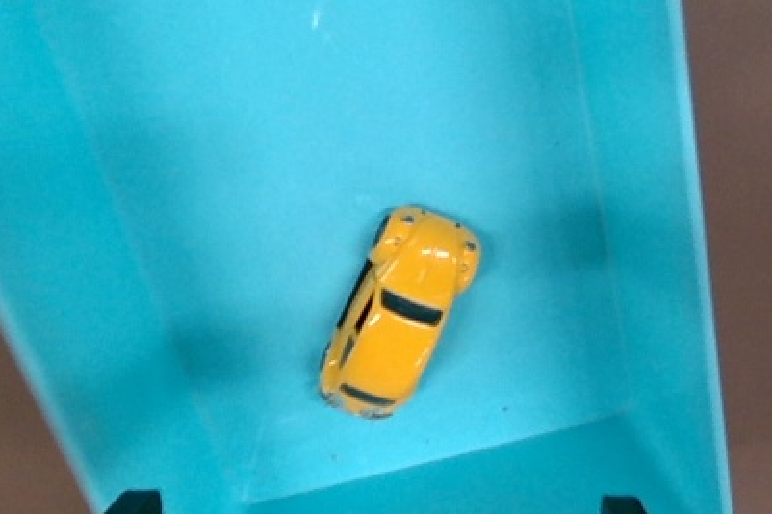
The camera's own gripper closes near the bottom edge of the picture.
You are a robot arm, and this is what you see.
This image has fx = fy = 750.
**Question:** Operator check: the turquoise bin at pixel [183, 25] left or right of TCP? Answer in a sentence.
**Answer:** For alignment with the turquoise bin at pixel [183, 25], the direction of travel is left.

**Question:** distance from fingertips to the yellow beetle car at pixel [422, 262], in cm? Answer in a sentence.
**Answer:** From the end effector fingertips to the yellow beetle car at pixel [422, 262] it is 18.0 centimeters.

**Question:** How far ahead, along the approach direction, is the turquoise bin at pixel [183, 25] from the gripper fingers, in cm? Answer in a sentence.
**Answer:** For the fingertips to be even with the turquoise bin at pixel [183, 25], the arm must advance 16.5 centimeters.

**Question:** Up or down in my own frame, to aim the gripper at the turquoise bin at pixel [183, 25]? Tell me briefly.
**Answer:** It's up in the gripper's frame.

